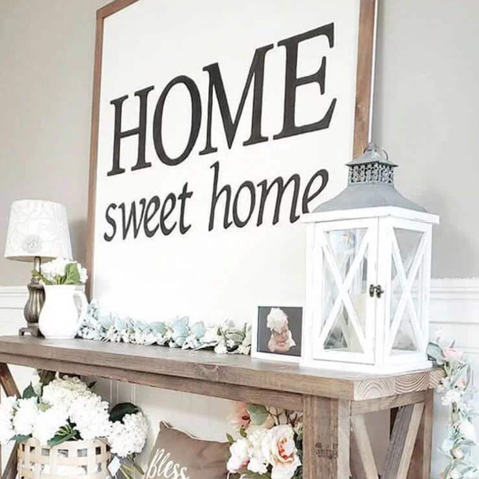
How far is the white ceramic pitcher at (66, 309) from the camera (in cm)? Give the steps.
Opposite edges: (63, 284), (63, 339)
True span ~ 17.4 cm
Span in the image = 339 - 284 = 55 px
Focal length ~ 630 px
Distance = focal length * true span / span in the image = 630 * 17.4 / 55 = 199.3 cm
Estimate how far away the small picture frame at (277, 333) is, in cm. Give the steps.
Opposite edges: (277, 306), (277, 359)
True span ~ 11.9 cm
Span in the image = 359 - 306 = 53 px
Distance = focal length * true span / span in the image = 630 * 11.9 / 53 = 141.5 cm
